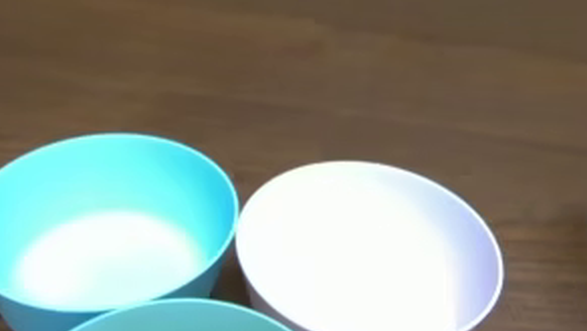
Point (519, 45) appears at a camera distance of 0.593 metres.
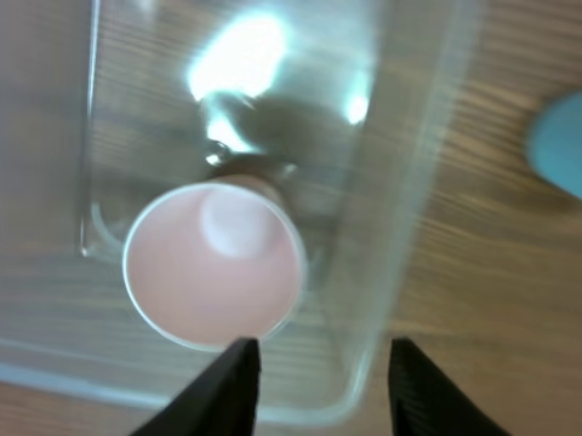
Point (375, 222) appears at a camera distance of 0.255 metres.
